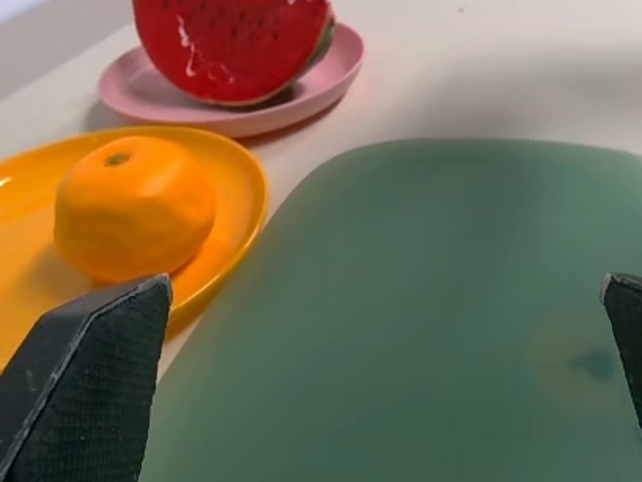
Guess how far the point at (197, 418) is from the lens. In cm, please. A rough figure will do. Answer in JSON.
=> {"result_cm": 22}
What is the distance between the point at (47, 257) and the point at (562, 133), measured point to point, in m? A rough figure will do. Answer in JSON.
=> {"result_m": 0.29}
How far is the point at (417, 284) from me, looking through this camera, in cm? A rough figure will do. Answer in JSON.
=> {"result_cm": 26}
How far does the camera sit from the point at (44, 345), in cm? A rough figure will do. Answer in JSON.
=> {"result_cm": 7}
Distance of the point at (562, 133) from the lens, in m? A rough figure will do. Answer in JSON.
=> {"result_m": 0.36}
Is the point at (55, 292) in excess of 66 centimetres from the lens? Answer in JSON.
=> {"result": false}
